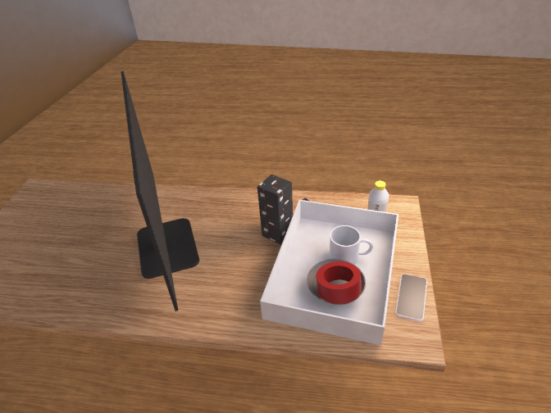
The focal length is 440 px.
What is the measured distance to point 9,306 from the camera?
121.2cm

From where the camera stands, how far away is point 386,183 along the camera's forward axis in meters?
2.85

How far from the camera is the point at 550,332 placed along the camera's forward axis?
1.99 m

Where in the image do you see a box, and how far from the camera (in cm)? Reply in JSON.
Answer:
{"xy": [275, 207], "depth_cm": 124.8}

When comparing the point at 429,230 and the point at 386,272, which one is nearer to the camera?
the point at 386,272

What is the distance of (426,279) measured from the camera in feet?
3.94

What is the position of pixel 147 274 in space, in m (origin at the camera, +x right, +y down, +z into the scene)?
(-0.369, 0.195, 1.262)

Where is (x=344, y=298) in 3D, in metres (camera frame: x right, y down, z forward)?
(0.172, 0.229, 1.099)

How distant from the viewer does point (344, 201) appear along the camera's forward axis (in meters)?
1.47

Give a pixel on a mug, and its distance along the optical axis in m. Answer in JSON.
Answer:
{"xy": [347, 238], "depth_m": 1.285}

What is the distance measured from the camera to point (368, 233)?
1.35 meters

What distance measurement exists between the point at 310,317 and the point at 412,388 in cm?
101.4

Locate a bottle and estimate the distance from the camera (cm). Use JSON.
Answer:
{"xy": [378, 197], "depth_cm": 132.0}

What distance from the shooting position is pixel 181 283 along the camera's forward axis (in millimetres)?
1241

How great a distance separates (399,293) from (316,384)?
87.9 cm

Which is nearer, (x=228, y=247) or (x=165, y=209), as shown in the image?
(x=228, y=247)

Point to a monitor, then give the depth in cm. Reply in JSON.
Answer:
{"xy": [173, 229], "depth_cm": 140.0}

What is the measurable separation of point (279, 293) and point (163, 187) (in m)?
0.65

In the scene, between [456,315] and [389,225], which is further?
[456,315]

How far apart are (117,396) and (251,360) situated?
0.58m

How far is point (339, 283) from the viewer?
1.21m
